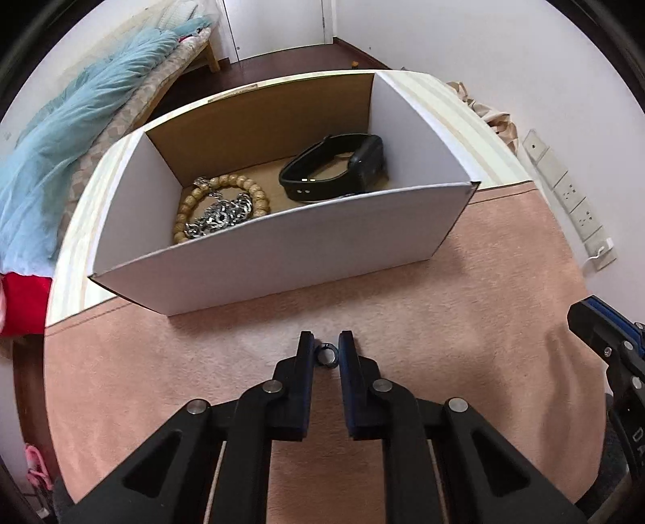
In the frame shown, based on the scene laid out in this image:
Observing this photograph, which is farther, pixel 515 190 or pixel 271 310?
pixel 515 190

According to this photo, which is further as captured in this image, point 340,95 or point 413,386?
point 340,95

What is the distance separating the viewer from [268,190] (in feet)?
0.573

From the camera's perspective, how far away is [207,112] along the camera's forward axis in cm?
13.1

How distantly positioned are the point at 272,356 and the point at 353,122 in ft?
0.576

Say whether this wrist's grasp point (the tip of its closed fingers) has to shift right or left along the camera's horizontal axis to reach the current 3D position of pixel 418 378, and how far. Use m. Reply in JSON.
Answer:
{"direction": "right", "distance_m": 0.052}

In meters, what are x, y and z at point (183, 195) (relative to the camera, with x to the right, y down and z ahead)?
(-0.120, -0.066, 0.179)

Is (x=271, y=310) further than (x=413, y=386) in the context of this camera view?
Yes

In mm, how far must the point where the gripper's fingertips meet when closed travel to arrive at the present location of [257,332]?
38

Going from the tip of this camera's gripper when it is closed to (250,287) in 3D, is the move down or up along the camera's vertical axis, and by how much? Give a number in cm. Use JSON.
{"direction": "up", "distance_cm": 2.7}

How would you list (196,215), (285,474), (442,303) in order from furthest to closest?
(196,215) > (442,303) > (285,474)

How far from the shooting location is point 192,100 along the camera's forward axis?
1194 mm

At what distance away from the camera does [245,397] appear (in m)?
0.068

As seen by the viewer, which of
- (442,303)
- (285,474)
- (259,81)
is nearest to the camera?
(285,474)

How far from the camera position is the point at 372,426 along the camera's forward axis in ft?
0.203

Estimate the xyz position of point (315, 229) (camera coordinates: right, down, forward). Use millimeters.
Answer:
(-3, -16, 92)

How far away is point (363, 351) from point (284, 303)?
0.053m

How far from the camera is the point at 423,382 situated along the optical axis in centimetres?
11.9

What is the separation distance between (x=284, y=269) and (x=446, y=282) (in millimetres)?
98

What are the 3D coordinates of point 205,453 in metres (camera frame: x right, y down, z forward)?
(-0.033, 0.050, 0.049)

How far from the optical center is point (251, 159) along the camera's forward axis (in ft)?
0.589

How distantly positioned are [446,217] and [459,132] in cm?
18.2

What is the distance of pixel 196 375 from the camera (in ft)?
0.412

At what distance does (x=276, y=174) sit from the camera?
0.593 ft

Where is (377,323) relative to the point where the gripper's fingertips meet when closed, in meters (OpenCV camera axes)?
(0.030, -0.007, 0.003)

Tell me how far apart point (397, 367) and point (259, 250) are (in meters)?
0.093

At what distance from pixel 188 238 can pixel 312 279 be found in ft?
0.321
